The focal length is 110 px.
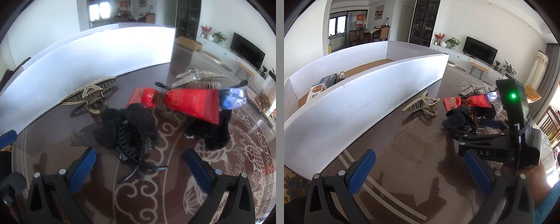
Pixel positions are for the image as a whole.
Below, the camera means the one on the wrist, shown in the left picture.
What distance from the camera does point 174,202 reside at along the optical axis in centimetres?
8.0

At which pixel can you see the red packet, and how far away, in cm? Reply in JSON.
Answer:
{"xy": [179, 103], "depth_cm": 10.5}

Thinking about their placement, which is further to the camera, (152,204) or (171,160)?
(171,160)

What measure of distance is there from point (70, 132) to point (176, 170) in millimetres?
147

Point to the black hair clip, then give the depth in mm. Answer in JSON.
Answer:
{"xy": [133, 141], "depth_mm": 100}

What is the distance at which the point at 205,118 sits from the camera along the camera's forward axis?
91 mm

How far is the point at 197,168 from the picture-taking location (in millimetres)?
76

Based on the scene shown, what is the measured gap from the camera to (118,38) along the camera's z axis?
5.57 inches

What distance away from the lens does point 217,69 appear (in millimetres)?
262

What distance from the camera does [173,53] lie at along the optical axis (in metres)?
0.306

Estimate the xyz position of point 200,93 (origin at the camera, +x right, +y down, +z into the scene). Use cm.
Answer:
(6.6, -2.7, 9.9)

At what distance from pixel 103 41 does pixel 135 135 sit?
155mm

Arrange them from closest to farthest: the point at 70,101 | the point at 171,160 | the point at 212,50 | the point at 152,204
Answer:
1. the point at 152,204
2. the point at 171,160
3. the point at 70,101
4. the point at 212,50

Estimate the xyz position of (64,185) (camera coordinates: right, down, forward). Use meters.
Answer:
(-0.051, 0.045, 0.047)

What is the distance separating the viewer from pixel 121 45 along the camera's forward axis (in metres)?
0.155

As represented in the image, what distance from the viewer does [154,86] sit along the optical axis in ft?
0.605

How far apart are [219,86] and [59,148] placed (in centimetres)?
25.2
